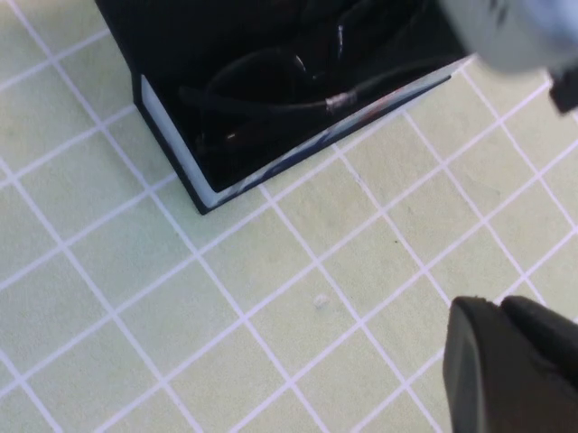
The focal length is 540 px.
Q1. The point at (450, 29) to the point at (191, 317), how far? Report lengths in centimetres.
A1. ~19.9 cm

Q2. By how much does the camera's distance to the point at (107, 215) exceed its distance to the point at (552, 406)? Report lengths in centimetres.
A2. ~19.2 cm

Q3. depth check: the point at (329, 270) vs the point at (487, 386), which is farther
A3. The point at (329, 270)

Q4. If I'm looking through this camera, how far away is the point at (235, 79)? Report lengths in centimetres.
A4. ~25.5 cm

Q5. Along the viewing direction, how far away is the point at (450, 29)? Report lengths in centimetres.
A5. ~28.8 cm

Q6. Let me know the depth of the point at (191, 317). Report lengths in centimetres.
A6. ~26.6 cm

Q7. Roughly how far is the point at (329, 270) from the point at (487, 386) in the actual scene? Report lengths in centimetres.
A7. ~20.8 cm

